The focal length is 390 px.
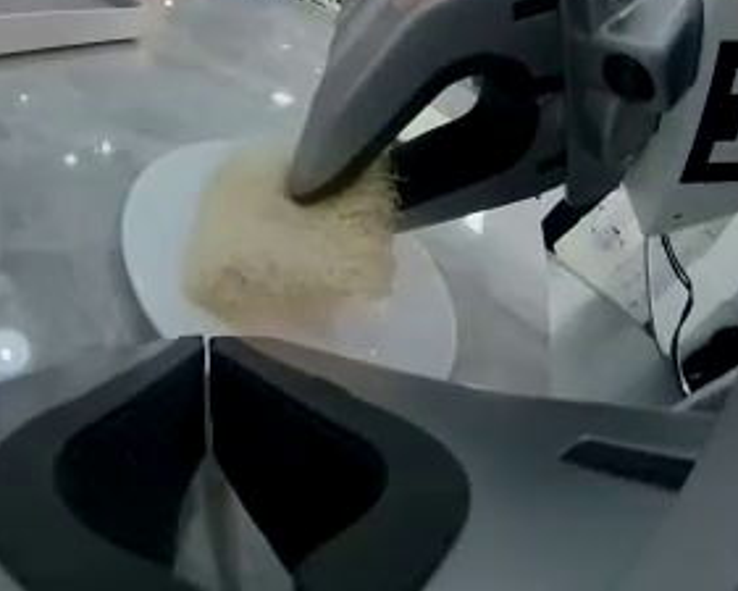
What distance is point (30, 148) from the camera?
121 mm

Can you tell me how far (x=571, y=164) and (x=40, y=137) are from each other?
0.767 feet

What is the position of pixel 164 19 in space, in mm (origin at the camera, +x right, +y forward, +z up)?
(-188, 289, 269)

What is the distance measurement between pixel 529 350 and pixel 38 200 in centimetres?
25.8

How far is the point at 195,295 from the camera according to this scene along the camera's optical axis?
0.128 metres

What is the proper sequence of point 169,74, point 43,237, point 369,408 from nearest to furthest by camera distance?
point 369,408
point 43,237
point 169,74

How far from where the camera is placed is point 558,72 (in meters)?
0.128

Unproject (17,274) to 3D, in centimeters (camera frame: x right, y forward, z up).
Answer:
(-10.9, 9.7, -0.2)

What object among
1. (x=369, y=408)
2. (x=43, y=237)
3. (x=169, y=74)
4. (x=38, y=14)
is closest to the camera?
(x=369, y=408)

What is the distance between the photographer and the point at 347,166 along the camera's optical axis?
0.139 metres

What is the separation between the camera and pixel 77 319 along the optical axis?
4.14 inches

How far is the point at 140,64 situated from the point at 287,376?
9.92 inches

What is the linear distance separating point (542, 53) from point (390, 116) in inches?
2.20

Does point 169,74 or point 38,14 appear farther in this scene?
point 169,74

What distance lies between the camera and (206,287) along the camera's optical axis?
127 millimetres

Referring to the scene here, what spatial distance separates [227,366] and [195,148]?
0.124 m

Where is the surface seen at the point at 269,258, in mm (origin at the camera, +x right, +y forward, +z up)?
(-32, 131, 11)

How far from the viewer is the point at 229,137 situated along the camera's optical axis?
21.5 cm

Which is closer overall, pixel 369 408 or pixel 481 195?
pixel 369 408

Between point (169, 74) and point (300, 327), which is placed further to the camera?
point (169, 74)

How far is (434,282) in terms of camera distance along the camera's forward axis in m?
0.213

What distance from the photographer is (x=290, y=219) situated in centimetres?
14.4

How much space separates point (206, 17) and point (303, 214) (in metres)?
0.381
